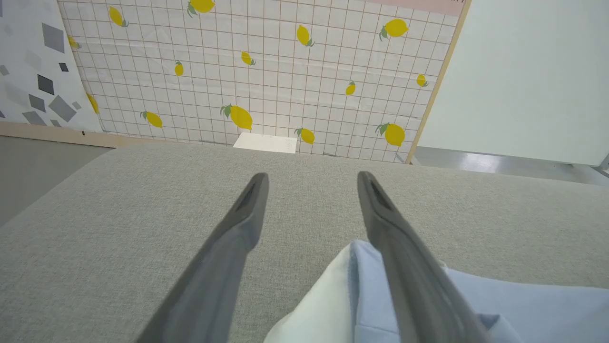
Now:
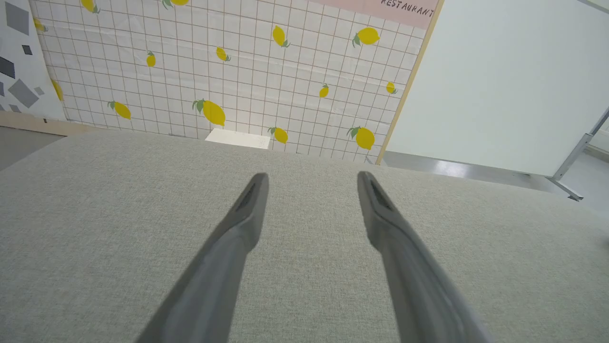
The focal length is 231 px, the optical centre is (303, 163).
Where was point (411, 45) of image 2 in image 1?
[443, 33]
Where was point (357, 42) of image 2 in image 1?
[384, 35]
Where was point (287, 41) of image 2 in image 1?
[311, 40]
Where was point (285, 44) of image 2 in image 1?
[310, 43]
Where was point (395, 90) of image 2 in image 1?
[426, 83]
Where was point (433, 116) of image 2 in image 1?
[466, 107]
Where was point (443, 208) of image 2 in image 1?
[500, 211]
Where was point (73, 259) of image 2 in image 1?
[136, 281]
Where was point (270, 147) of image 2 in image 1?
[297, 149]
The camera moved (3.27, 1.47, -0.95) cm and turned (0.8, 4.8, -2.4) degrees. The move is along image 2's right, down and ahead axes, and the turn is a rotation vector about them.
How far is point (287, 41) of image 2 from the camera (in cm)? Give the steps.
Match in image 1: (311, 40)
Lens distortion: small
Corrected for the turn = (311, 40) rotated by (-0.8, -4.8, 2.4) degrees = (297, 44)
Disparity in x = 297 − 287 = 10 px
Pixels from centre = 297 − 303 = -6 px
Depth = (focal length × move right − pixels from centre × move ahead) ÷ disparity = (231 × 3.27 − (-6) × (-0.95)) ÷ 10 = (755.37 − 5.7) ÷ 10 = 749.67 ÷ 10 = 75.0 cm
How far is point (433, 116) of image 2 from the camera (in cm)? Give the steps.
Match in image 1: (466, 107)
Lens distortion: small
Corrected for the turn = (466, 107) rotated by (-0.8, -4.8, 2.4) degrees = (440, 119)
Disparity in x = 440 − 433 = 7 px, too small to triangulate
Depth ≈ 105.5 cm
